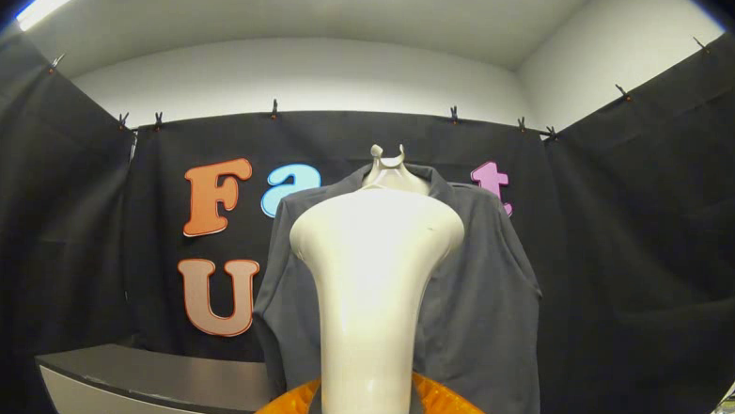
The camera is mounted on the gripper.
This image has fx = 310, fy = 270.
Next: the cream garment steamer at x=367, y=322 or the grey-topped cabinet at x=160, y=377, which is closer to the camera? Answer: the cream garment steamer
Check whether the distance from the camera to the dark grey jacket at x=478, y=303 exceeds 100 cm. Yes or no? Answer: no
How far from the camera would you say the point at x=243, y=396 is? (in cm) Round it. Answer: about 39 cm
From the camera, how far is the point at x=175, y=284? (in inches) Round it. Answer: about 39 in
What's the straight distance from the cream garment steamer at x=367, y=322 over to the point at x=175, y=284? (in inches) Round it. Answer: about 47 in
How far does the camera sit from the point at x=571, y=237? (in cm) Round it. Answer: about 116 cm
